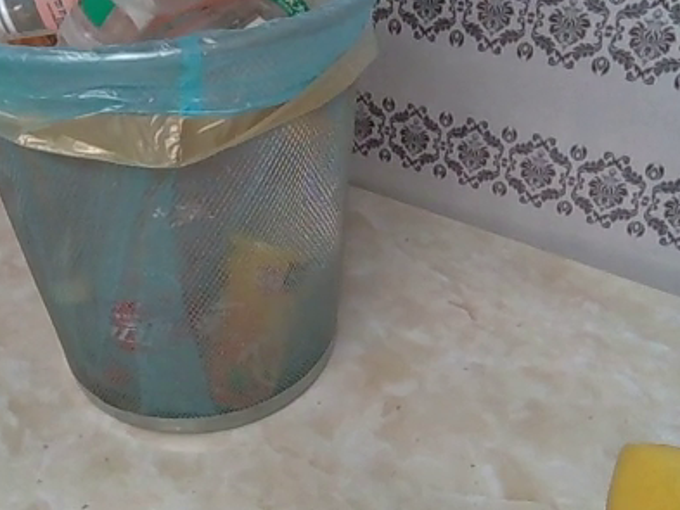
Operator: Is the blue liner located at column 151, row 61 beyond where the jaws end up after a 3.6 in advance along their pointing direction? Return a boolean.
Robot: True
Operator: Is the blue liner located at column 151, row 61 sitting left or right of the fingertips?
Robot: left
